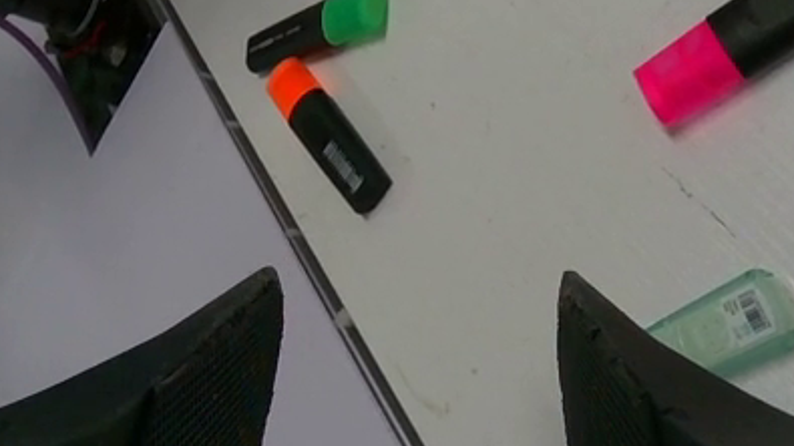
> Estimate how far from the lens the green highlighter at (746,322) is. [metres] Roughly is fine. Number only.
0.25
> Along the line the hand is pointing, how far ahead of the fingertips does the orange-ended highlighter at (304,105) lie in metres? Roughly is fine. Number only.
0.21
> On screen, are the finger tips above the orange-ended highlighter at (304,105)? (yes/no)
No.
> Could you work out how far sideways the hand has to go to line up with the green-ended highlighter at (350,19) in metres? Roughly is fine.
0.05 left
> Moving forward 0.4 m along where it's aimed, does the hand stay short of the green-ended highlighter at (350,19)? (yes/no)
No.
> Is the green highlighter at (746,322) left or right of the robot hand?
right
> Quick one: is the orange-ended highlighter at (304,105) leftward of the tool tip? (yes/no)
Yes.
